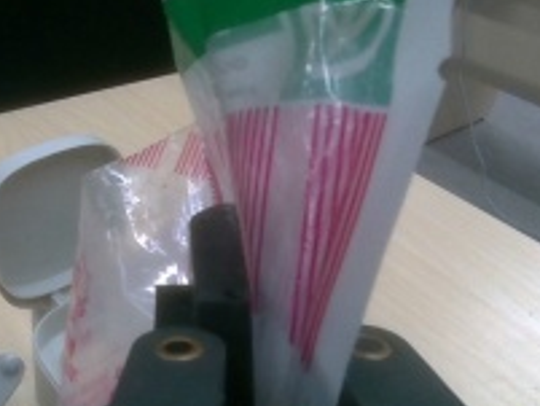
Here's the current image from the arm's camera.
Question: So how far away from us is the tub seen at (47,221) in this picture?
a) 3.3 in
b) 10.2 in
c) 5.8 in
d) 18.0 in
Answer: b

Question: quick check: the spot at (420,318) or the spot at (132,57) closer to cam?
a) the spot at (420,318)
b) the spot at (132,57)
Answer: a

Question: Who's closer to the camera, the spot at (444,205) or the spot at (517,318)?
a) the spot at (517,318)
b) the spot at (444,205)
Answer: a

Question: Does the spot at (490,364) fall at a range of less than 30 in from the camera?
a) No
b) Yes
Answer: b

